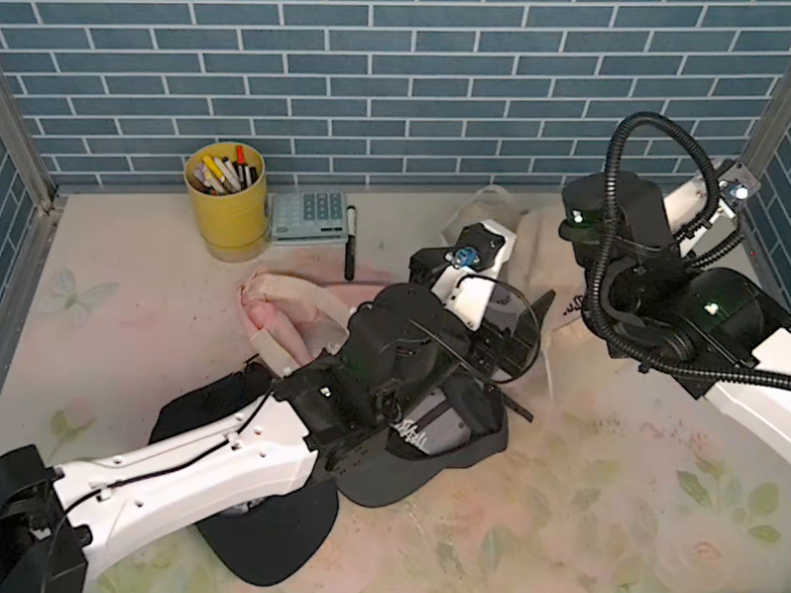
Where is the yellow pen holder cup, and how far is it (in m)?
(226, 180), 1.097 m
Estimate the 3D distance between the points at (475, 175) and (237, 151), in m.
0.41
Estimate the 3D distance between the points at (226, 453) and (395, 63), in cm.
72.0
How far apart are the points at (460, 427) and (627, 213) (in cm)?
50.5
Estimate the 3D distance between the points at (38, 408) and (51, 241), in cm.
31.2
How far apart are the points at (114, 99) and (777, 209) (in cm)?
106.4
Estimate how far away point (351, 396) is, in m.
0.60
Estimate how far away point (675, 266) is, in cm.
53.9
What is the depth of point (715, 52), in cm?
107.3
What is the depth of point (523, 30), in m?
1.04
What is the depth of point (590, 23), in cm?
102.8
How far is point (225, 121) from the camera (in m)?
1.17
